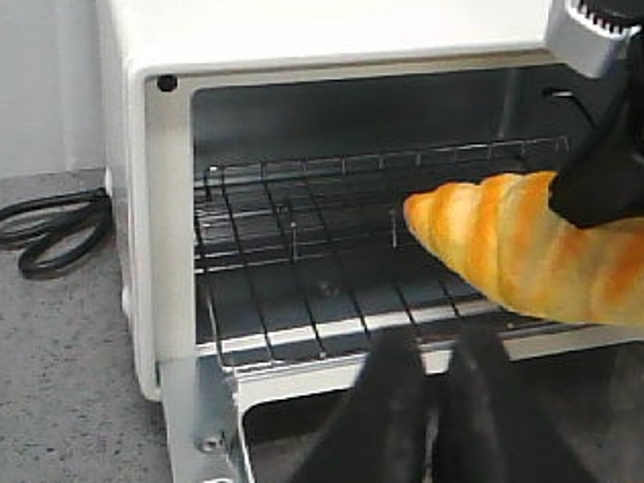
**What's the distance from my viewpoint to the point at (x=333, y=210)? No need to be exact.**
63 centimeters

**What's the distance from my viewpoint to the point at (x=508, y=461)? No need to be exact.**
8 centimeters

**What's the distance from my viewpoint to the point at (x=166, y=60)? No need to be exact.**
41 centimeters

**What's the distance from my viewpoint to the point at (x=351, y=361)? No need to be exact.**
51 centimeters

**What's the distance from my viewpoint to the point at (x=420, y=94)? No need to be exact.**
63 centimeters

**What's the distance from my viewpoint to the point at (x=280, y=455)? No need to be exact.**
49 centimeters

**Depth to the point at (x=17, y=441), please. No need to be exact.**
53 centimeters

